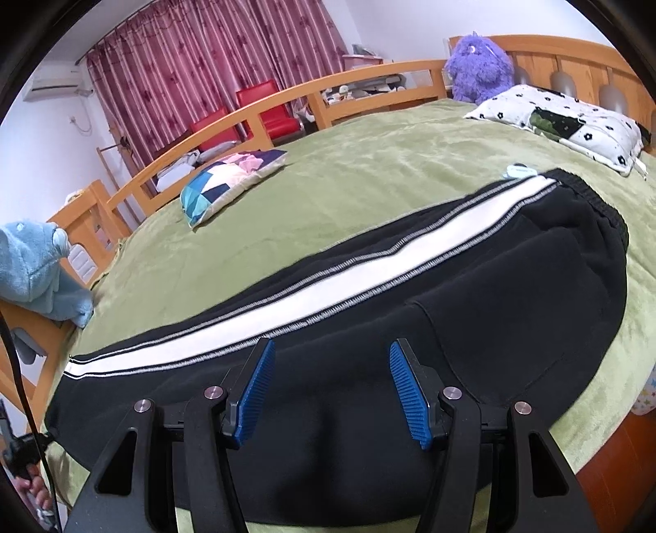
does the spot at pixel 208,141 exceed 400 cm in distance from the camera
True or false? False
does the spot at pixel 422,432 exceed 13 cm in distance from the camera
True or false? False
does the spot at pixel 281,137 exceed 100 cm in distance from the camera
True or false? True
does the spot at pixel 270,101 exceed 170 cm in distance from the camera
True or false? False
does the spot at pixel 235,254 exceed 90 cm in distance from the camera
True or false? False
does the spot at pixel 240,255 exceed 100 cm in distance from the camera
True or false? False
